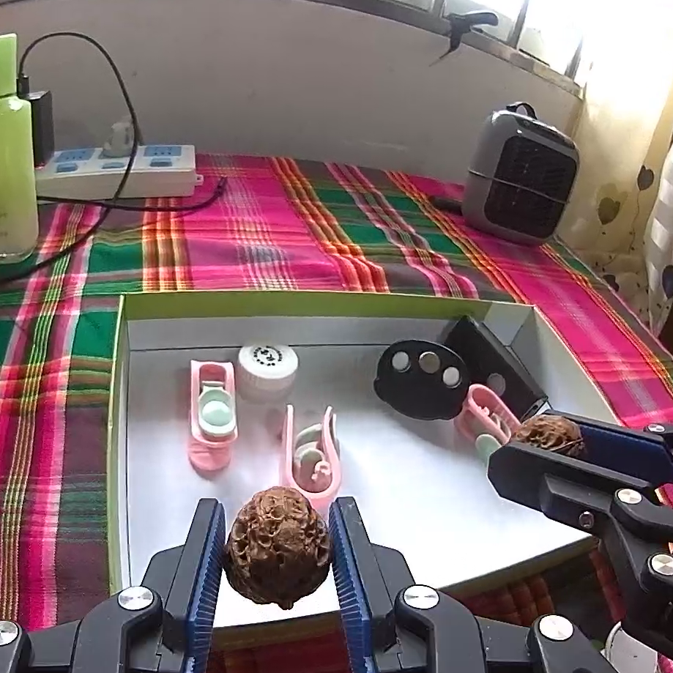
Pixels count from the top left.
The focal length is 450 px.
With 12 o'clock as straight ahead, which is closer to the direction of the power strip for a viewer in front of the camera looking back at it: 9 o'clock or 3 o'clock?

3 o'clock

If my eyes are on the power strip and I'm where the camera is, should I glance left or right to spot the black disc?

right

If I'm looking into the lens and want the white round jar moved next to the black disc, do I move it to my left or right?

left

